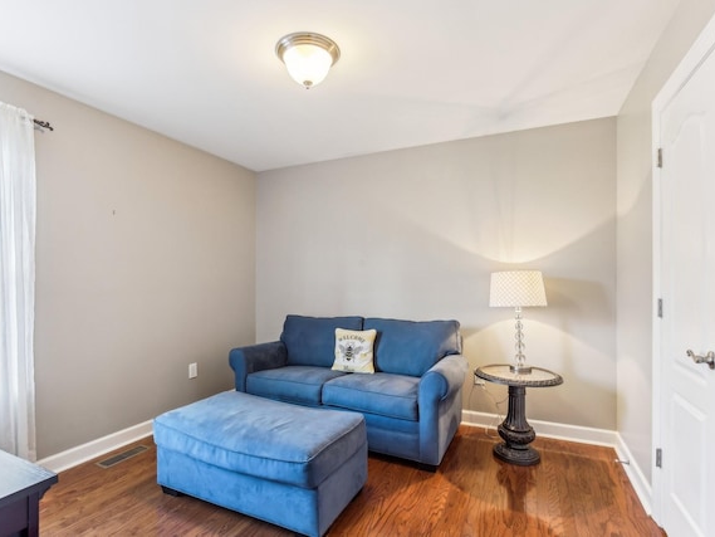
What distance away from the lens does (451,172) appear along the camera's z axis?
345 centimetres

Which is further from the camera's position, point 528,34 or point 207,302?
point 207,302

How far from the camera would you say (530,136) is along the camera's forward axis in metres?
3.18

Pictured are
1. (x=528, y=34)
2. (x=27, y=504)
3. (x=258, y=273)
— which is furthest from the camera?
(x=258, y=273)

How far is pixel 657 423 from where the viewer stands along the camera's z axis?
1.97m

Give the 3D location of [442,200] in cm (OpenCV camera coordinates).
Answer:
(76, -61, 348)

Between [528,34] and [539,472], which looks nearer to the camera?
[528,34]

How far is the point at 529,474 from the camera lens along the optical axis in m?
2.49

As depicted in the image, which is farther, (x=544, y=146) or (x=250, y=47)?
(x=544, y=146)

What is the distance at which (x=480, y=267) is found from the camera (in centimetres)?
332

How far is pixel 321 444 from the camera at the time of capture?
1.82 m

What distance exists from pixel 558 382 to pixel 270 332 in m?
2.82

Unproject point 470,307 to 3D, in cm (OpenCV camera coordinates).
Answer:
(97, 33, 335)

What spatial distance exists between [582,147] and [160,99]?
312cm

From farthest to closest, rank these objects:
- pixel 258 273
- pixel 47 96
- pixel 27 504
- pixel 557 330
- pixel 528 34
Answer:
pixel 258 273 → pixel 557 330 → pixel 47 96 → pixel 528 34 → pixel 27 504

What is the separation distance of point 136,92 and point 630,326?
11.6 ft

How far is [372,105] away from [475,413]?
2606 mm

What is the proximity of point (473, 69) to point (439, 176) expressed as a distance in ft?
4.12

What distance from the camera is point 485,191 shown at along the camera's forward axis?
10.9ft

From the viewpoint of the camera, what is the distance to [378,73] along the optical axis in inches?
91.4

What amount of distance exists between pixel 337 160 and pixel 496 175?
1.56m

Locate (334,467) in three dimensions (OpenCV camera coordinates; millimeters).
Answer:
(-111, 959, 1867)

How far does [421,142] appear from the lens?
3502mm
